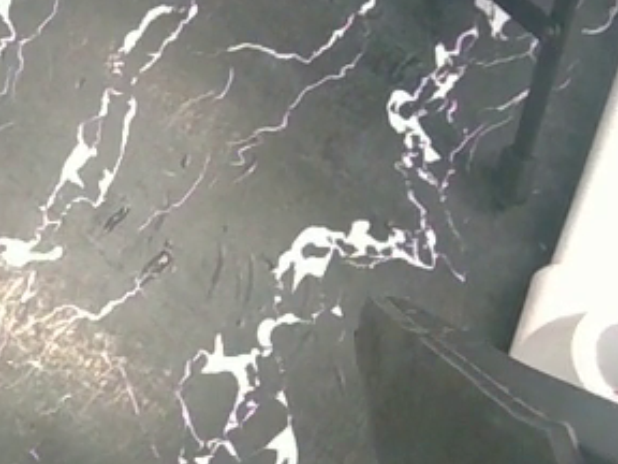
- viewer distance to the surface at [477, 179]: 387 mm.
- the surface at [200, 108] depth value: 349 mm.
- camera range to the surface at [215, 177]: 345 mm.
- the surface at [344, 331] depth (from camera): 352 mm.
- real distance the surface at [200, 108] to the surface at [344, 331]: 98 mm.
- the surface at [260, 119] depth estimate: 357 mm.
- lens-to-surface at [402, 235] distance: 369 mm.
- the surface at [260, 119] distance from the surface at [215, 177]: 30 mm.
